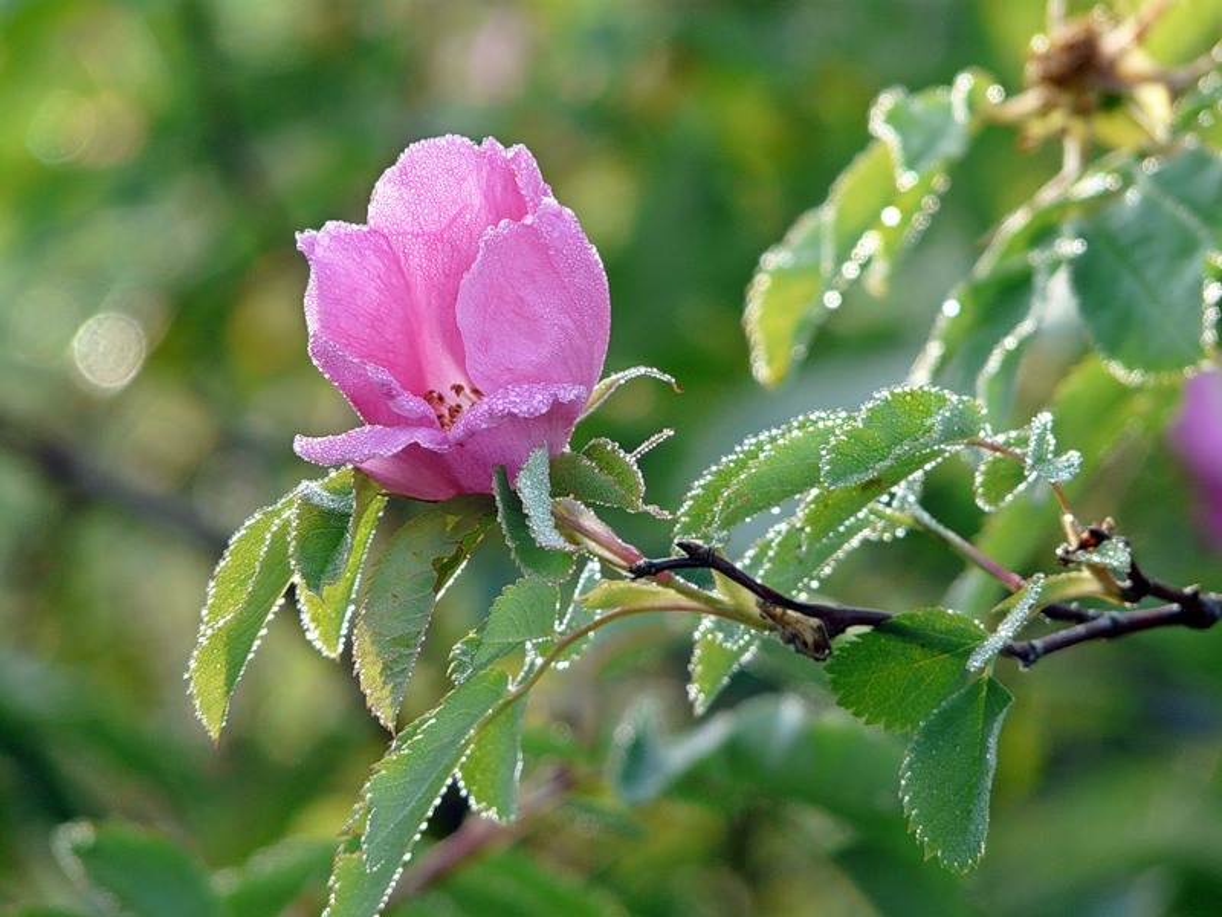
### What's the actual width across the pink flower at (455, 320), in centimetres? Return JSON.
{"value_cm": 3.0}

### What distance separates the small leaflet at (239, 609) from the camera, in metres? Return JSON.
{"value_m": 0.232}

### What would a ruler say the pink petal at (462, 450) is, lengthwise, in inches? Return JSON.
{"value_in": 1.1}

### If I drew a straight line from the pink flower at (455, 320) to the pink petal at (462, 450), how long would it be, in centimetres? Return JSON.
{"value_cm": 1.5}

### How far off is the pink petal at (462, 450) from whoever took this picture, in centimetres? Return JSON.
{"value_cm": 22.5}

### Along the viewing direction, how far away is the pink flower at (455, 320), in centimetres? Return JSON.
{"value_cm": 23.3}

